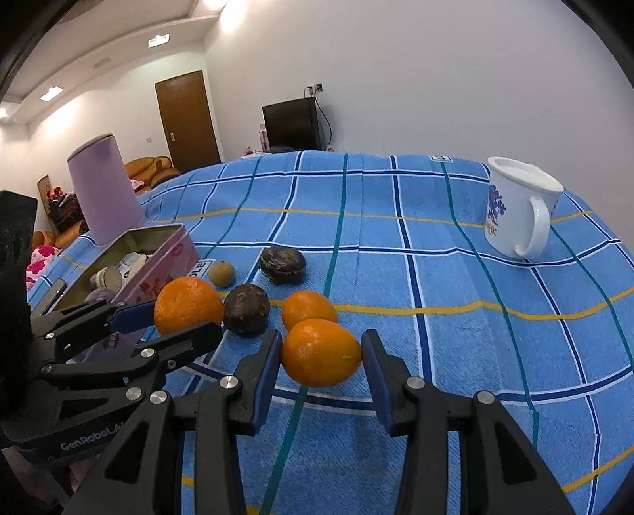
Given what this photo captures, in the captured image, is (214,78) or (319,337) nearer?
(319,337)

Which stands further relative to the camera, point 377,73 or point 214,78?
point 214,78

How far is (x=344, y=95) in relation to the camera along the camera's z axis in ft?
4.310

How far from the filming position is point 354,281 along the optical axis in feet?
0.691

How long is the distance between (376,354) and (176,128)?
4.588 metres

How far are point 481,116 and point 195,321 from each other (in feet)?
4.148

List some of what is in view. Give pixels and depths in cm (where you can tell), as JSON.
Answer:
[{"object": "dark screen", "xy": [291, 123], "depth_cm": 168.2}, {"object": "white mug", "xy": [517, 210], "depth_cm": 17.9}, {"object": "purple container", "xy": [105, 190]}, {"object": "oval orange", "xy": [321, 353], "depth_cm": 10.6}, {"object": "brown door", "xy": [186, 119], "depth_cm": 310.0}]

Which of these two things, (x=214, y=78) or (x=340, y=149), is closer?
(x=340, y=149)

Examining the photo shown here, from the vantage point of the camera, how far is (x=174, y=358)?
95mm

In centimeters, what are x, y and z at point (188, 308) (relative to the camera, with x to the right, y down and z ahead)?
(-7.4, 2.0, 12.2)

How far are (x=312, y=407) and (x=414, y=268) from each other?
0.492 feet

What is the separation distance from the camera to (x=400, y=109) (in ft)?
3.536

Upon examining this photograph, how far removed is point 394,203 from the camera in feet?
1.021

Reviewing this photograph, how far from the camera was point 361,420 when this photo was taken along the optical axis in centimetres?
11.9

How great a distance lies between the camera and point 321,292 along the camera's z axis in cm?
20.5

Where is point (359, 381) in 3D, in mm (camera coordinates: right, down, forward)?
(25, 67, 140)

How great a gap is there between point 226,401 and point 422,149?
1.406 meters

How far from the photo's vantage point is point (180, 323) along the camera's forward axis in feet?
0.391
